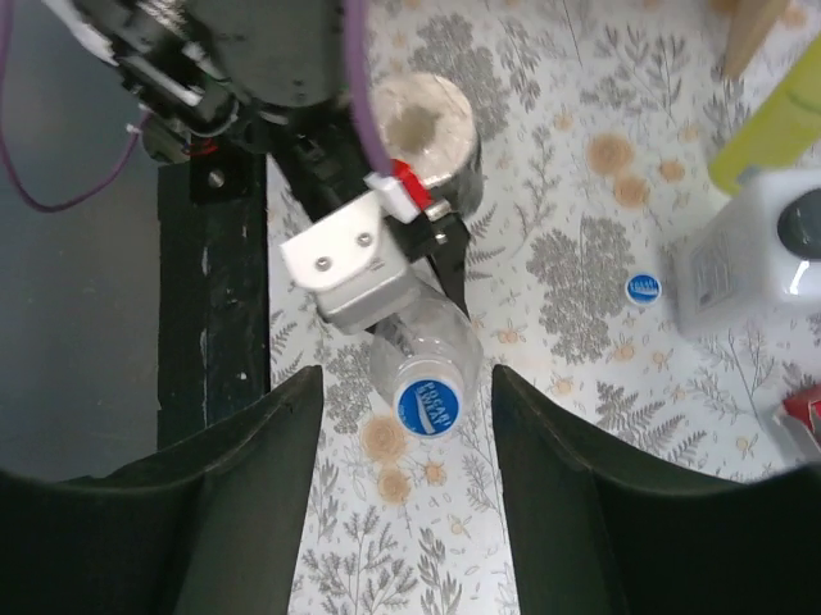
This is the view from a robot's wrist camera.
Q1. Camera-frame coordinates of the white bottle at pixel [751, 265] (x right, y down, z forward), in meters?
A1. (0.191, -0.027, 0.280)

